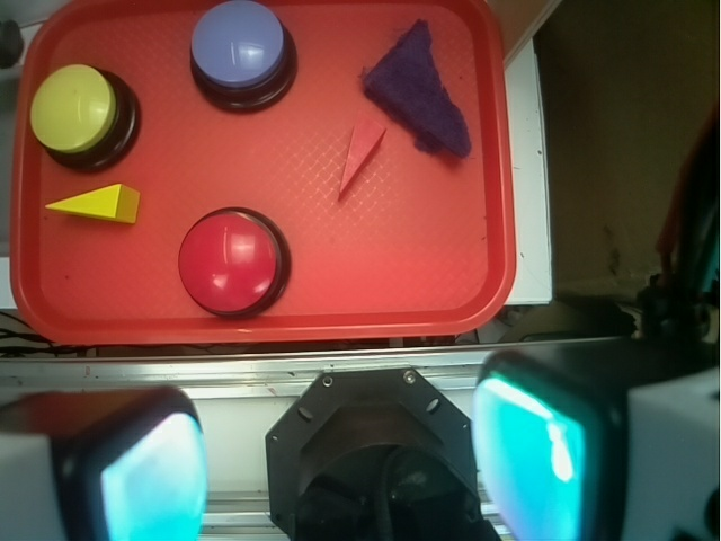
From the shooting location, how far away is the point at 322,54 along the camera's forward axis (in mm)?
299

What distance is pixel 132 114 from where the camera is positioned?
0.931 ft

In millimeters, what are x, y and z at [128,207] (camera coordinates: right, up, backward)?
(-164, 52, -280)

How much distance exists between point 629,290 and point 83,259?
443 mm

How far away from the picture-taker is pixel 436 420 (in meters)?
0.256

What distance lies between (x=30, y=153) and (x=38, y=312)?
5.09 inches

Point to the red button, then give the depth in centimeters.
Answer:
[231,260], 26.2 centimeters

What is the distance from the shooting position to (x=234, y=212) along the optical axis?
269 millimetres

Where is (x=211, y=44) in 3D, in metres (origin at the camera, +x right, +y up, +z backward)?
(-0.098, 0.173, -0.268)

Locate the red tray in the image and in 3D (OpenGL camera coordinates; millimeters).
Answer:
(484,168), at (117, 88, -300)

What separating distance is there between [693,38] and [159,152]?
0.392 meters

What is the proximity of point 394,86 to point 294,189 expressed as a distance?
0.112 metres

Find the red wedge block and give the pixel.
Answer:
(361, 154)

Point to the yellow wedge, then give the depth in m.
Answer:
[96,204], 0.266 m

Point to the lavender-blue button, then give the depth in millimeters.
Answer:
(238, 49), 268 millimeters

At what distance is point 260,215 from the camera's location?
283 mm

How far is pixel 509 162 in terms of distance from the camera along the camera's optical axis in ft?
0.950

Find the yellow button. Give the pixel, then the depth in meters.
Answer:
[78,109], 0.262 meters

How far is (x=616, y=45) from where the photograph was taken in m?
0.260

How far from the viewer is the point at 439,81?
0.934 feet
